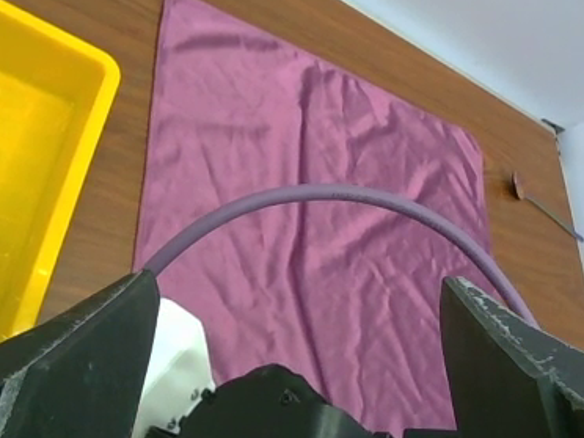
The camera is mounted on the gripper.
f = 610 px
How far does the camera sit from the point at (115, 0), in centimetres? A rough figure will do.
58 centimetres or so.
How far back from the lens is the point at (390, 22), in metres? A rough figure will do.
The point at (390, 22) sits about 0.86 metres away.
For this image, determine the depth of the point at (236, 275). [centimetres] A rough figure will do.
It's about 55 centimetres away.
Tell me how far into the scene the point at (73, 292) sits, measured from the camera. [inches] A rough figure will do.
Looks like 18 inches.
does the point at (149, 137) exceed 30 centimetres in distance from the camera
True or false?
True
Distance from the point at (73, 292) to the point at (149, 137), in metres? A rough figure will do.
I'd say 0.16 metres.
